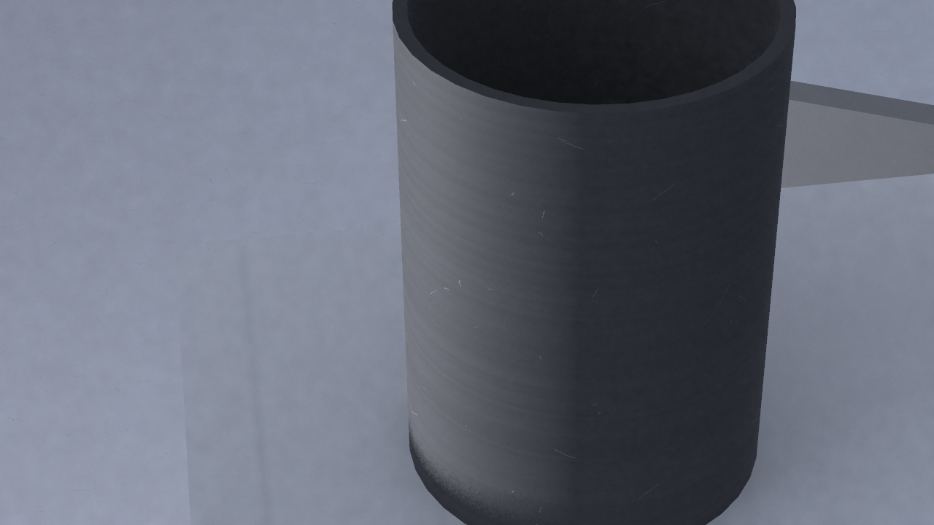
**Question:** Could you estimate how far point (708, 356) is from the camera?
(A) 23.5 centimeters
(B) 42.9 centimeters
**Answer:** (B)

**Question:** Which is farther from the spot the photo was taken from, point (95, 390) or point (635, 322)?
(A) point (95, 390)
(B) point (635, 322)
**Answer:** (A)

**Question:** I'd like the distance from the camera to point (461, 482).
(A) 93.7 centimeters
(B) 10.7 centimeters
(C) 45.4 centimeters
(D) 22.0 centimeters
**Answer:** (C)

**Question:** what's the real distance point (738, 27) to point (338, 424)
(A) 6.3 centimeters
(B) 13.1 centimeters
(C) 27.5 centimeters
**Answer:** (B)

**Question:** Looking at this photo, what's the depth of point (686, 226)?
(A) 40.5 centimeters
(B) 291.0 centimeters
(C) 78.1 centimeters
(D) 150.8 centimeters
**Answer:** (A)

